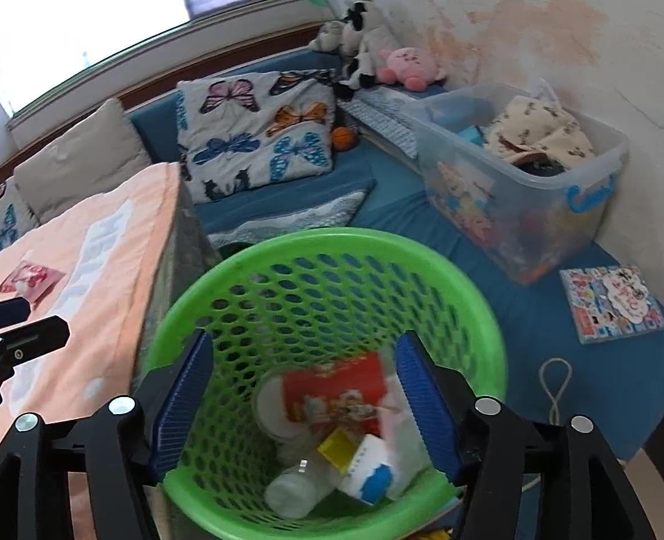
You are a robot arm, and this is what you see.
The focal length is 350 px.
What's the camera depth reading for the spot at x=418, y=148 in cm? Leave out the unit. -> 74.8
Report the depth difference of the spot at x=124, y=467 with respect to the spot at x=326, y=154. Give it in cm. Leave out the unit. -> -104.8
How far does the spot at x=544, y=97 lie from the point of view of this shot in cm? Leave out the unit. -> 57.1
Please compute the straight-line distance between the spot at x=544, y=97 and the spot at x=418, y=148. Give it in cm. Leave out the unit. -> 32.0
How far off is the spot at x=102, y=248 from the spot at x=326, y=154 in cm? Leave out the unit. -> 82.4
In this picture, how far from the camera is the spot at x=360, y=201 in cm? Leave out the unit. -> 89.8
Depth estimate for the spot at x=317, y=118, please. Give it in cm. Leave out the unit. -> 115.5
